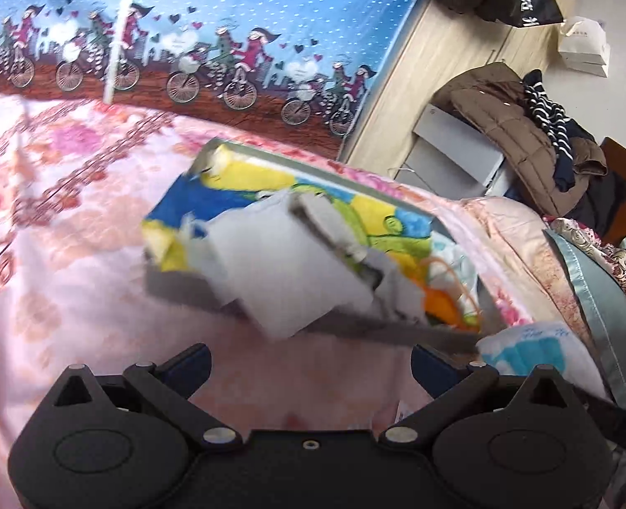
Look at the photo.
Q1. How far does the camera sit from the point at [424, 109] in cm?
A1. 100.4

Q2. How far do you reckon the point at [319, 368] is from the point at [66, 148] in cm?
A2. 37.6

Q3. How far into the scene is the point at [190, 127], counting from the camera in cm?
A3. 43.1

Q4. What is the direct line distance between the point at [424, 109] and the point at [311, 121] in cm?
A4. 42.5

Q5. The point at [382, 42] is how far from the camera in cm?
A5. 83.2

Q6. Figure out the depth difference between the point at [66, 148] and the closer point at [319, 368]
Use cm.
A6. 6.8

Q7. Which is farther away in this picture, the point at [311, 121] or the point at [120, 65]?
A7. point at [311, 121]

